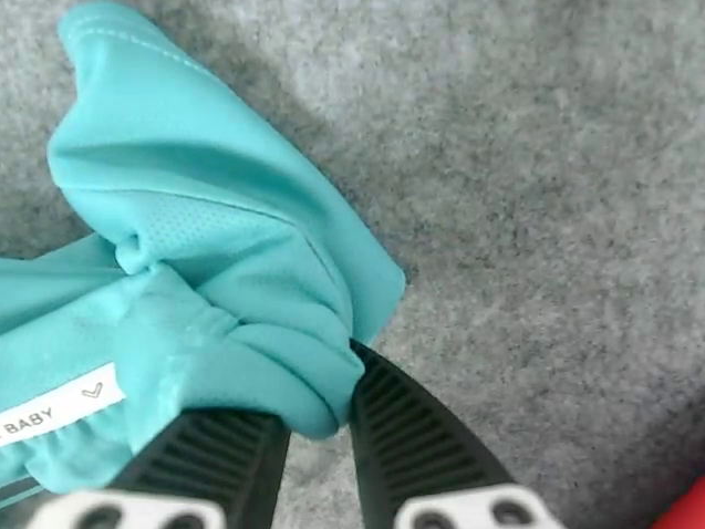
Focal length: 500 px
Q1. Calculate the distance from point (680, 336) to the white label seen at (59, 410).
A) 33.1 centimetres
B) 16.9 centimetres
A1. B

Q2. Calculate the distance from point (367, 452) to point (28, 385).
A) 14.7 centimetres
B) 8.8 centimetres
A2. B

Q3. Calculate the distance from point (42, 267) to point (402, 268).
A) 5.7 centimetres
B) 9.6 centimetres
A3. B

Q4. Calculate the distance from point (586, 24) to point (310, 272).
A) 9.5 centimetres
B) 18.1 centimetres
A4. A

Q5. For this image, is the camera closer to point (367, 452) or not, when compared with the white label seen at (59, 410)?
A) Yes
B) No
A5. A

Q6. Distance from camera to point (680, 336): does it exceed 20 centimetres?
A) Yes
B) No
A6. B

